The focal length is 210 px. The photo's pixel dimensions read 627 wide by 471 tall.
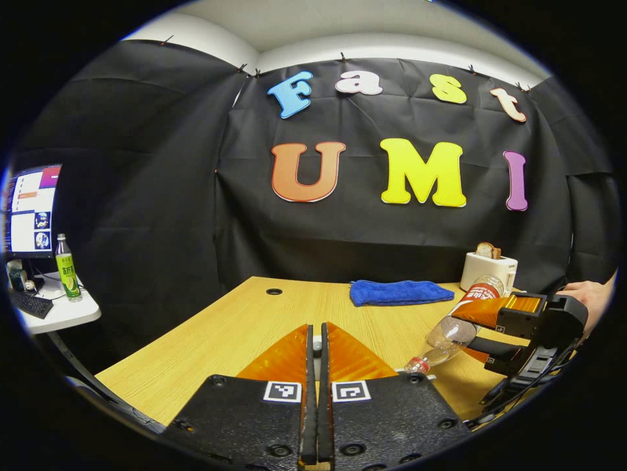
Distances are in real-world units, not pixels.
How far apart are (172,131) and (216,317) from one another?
82.9 centimetres

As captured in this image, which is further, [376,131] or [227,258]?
[227,258]

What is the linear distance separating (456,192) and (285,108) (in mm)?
907

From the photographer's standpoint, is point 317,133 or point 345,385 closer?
point 345,385

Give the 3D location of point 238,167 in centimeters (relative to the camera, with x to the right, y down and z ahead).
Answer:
(-34.7, -35.7, 87.1)

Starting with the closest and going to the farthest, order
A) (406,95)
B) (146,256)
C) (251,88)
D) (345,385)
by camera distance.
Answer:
(345,385), (146,256), (406,95), (251,88)

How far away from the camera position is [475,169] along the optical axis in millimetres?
628

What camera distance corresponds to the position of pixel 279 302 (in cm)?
56.6

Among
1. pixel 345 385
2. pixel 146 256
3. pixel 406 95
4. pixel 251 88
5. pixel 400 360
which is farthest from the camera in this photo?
pixel 251 88

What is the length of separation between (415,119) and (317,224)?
684 mm

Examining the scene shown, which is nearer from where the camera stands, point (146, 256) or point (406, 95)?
point (146, 256)

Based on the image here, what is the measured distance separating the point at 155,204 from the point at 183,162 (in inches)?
9.20

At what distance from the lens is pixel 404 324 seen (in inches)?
17.01

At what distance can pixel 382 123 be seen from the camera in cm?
74.3

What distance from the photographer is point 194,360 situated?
0.25 metres

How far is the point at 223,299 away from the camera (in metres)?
0.54

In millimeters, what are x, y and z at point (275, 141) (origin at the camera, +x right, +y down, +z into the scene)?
(-178, -498, 878)

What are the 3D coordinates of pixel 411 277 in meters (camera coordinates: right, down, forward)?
(0.377, 0.179, 0.724)

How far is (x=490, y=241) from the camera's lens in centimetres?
62.3

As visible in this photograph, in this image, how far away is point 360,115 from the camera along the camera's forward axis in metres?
0.77

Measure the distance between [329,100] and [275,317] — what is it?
1049 mm

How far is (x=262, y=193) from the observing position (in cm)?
85.1

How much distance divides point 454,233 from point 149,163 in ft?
3.95
